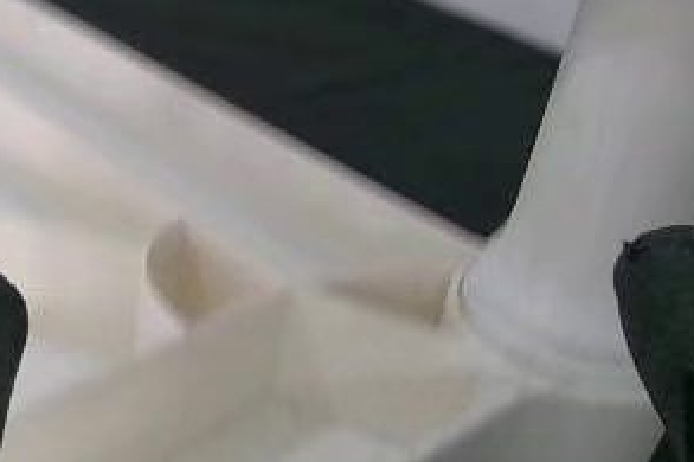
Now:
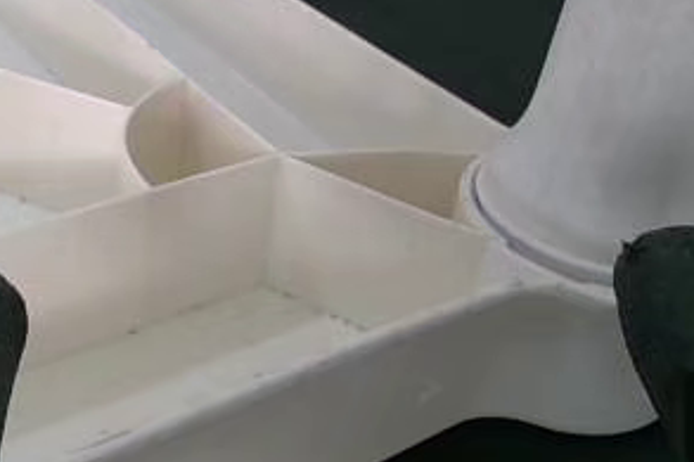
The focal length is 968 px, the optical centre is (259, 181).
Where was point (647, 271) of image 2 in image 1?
on the gripper
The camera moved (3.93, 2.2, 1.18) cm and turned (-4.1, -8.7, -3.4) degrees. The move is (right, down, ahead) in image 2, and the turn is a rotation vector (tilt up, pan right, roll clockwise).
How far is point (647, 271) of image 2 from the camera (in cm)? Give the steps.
In image 1: it moves with the camera, so can't triangulate
Estimated depth: about 9.4 cm
